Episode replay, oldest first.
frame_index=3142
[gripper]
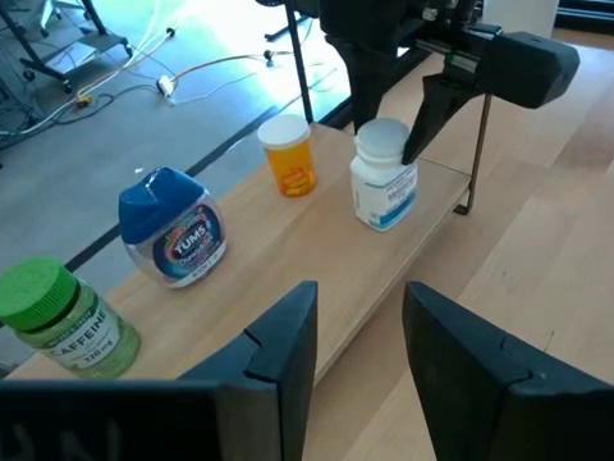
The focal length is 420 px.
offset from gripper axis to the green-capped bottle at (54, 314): Left by 0.161 metres, down by 0.066 metres.
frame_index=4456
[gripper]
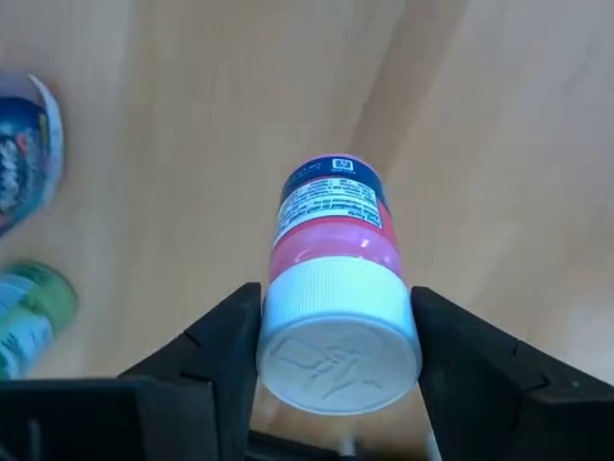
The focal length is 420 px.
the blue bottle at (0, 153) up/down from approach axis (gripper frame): Up by 0.031 metres.
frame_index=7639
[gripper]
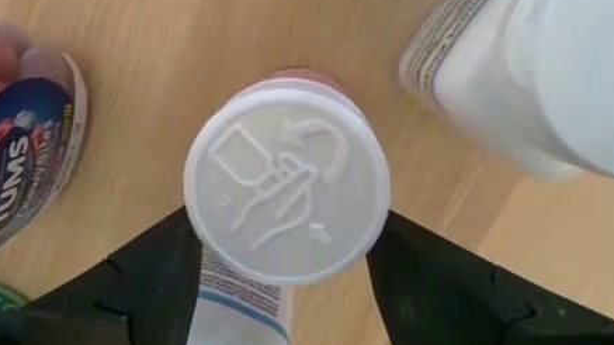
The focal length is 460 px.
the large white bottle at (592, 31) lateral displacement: Right by 0.039 metres.
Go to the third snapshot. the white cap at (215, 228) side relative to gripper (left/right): Left.
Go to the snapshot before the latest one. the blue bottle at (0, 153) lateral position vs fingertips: Left by 0.124 metres.
